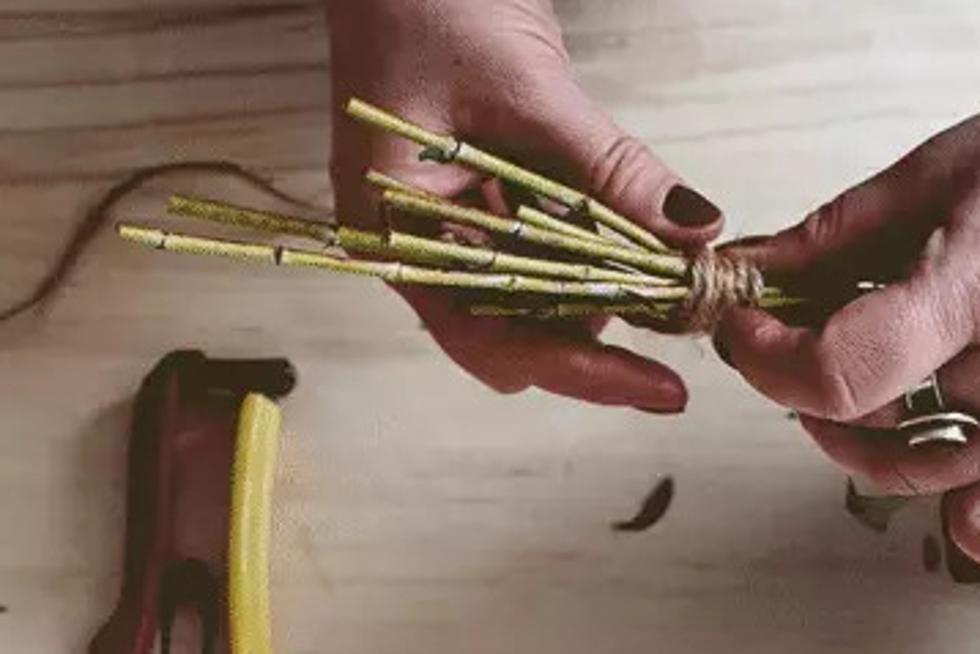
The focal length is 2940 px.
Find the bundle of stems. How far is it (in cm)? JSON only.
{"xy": [480, 242], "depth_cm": 74.9}
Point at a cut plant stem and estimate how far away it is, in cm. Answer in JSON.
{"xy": [398, 269], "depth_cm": 68.0}
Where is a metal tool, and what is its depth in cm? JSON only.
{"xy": [187, 647], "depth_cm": 87.9}
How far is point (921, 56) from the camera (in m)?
0.905
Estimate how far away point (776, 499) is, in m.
0.891
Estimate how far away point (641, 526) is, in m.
0.890
